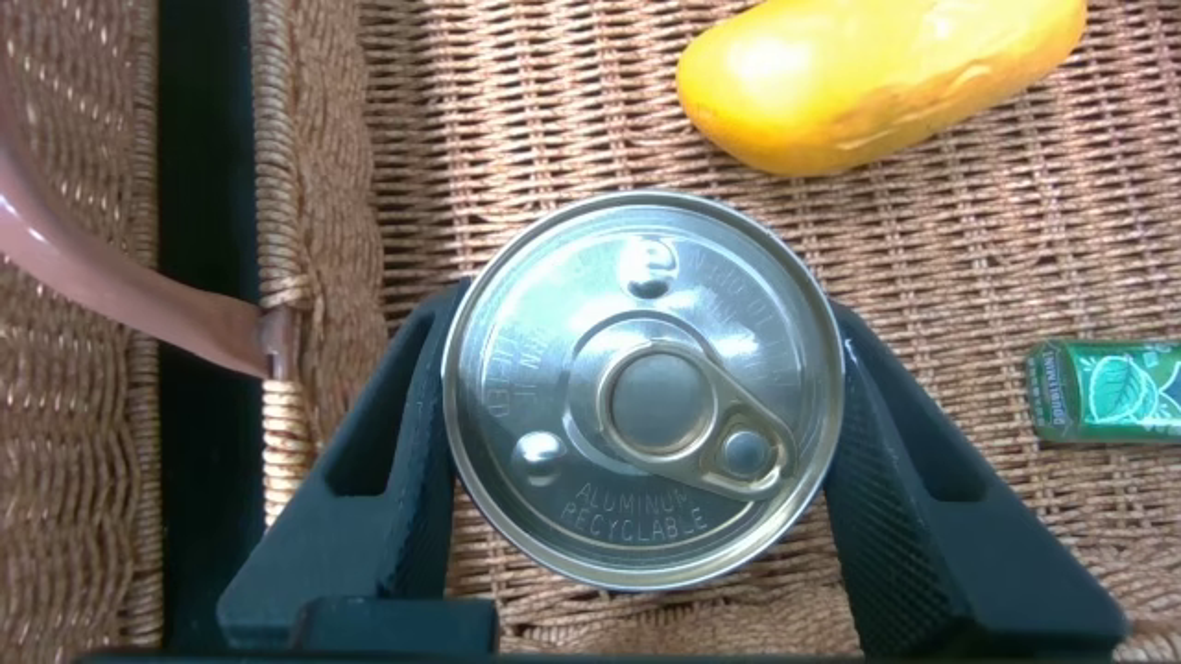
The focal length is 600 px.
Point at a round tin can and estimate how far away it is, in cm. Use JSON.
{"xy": [643, 415], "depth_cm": 10.0}
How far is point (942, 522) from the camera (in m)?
0.08
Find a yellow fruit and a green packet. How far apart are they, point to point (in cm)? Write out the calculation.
Yellow fruit: at (877, 74), depth ~ 16.1 cm
Green packet: at (1104, 391), depth ~ 17.3 cm
Offset in the image plane ~ 11.4 cm
Depth offset = 17.3 - 16.1 = 1.2 cm
Distance = sqrt(offset in the image plane**2 + depth offset**2) = sqrt(11.4**2 + 1.2**2) = 11.5 cm
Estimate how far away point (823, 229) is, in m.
0.20
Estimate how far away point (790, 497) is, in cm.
10.2
